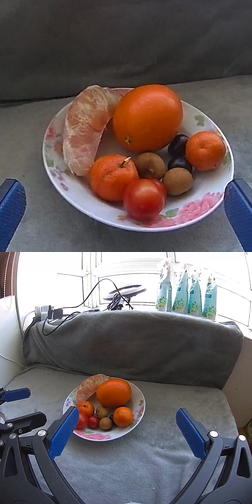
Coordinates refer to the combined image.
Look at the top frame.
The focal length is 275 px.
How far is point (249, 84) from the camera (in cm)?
42.7
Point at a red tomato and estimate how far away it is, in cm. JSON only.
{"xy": [144, 199], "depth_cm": 19.3}
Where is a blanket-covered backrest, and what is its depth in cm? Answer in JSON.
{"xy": [50, 24], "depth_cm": 27.1}
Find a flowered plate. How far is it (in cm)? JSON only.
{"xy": [193, 212], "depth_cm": 20.2}
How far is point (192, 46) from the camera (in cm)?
37.3
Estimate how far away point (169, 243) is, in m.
0.20
